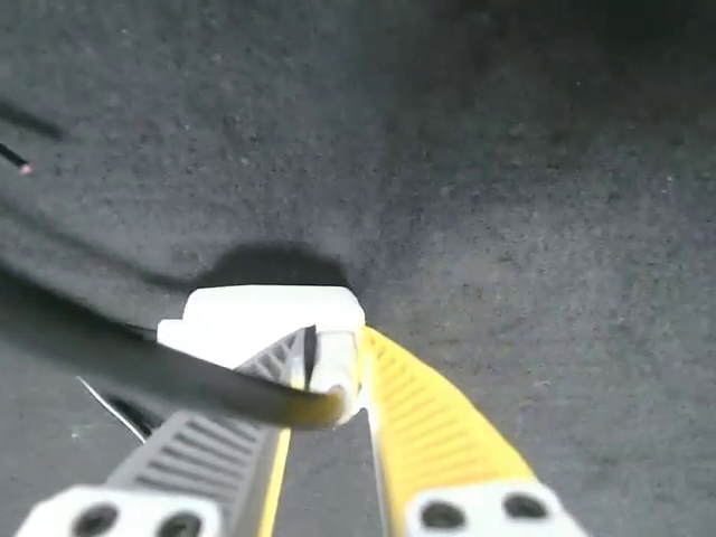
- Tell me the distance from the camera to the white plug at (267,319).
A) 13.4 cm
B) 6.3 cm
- A
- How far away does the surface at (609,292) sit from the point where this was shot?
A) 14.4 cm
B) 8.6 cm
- A
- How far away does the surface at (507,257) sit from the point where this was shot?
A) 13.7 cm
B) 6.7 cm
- A
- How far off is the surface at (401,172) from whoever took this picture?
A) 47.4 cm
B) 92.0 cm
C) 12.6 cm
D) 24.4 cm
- C
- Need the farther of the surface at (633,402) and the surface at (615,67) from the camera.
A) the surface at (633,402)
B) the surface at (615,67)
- A
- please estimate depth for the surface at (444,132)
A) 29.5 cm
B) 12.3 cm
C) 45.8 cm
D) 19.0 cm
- B
